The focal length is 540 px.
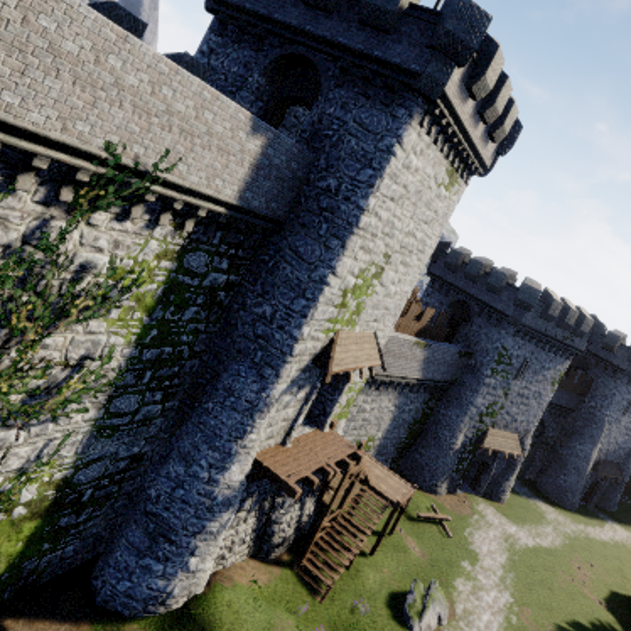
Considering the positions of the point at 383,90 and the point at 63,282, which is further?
the point at 383,90

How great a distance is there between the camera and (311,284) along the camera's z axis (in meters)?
18.5

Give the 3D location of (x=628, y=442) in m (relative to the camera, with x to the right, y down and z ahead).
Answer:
(33.20, 13.28, 55.78)

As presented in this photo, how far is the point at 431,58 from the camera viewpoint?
16137 millimetres

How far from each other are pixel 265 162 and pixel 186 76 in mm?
4340

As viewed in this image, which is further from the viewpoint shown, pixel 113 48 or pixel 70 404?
pixel 70 404

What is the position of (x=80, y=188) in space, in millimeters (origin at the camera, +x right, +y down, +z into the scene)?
(-5145, -2906, 12395)

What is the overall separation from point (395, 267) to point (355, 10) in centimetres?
1033

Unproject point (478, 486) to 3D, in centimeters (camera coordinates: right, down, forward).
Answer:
(1362, 1380, 4538)

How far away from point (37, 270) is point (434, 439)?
109 ft

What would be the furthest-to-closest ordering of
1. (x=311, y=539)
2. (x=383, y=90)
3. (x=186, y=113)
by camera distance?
(x=311, y=539) → (x=383, y=90) → (x=186, y=113)

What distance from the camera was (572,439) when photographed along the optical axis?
174 feet

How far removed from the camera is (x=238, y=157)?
1539 centimetres

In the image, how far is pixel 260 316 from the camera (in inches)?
764

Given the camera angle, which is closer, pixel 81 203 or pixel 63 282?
pixel 81 203

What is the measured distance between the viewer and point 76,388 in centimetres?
1619

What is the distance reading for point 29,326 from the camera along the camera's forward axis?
13.2m

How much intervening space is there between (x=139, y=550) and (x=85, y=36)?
16.4m

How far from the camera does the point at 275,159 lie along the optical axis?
55.0 ft

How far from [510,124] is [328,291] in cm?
1220

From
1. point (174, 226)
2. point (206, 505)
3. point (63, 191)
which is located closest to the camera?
point (63, 191)

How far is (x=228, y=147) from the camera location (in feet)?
48.7

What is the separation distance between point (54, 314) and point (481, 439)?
35069 millimetres
